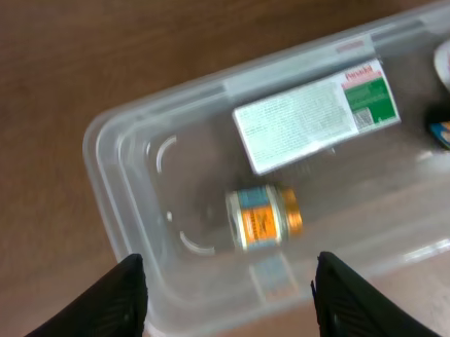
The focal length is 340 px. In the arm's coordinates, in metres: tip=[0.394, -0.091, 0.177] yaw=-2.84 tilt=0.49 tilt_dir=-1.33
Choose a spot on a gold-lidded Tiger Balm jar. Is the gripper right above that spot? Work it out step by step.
Gold-lidded Tiger Balm jar: at (264, 209)
Where the gripper would land: (224, 200)
Offset right in the picture ≈ 0.028 m
Offset up in the picture ≈ -0.001 m
Picture right, in the arm's axes = (cos(yaw), sin(yaw)) = (cos(-2.84), sin(-2.84)) = (-0.955, -0.297)
Picture up, in the arm's axes = (-sin(yaw), cos(yaw)) = (0.297, -0.955)
Move = offset right · picture right + offset up · picture up = 0.028 · (-0.955, -0.297) + (-0.001) · (0.297, -0.955) = (-0.027, -0.007) m
Goal = tip + move = (0.394, -0.091) + (-0.027, -0.007) = (0.367, -0.098) m
Distance to move = √((-0.027)² + (-0.007)²) = 0.028 m
Lined up (within 0.02 m)? 0.028 ≥ 0.02, so no
